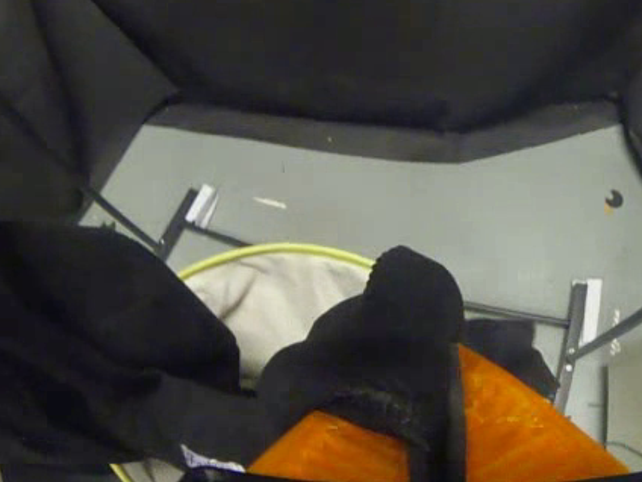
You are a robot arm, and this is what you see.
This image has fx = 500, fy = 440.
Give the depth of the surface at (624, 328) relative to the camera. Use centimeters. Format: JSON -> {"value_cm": 48.8}
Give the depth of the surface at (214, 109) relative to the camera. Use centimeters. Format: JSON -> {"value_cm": 106.4}
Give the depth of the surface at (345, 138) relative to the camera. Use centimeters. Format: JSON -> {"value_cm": 99.6}
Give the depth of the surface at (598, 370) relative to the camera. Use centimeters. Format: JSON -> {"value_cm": 70.9}
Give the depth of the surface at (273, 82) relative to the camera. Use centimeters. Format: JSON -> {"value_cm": 91.9}
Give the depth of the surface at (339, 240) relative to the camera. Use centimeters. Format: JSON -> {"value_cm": 90.3}
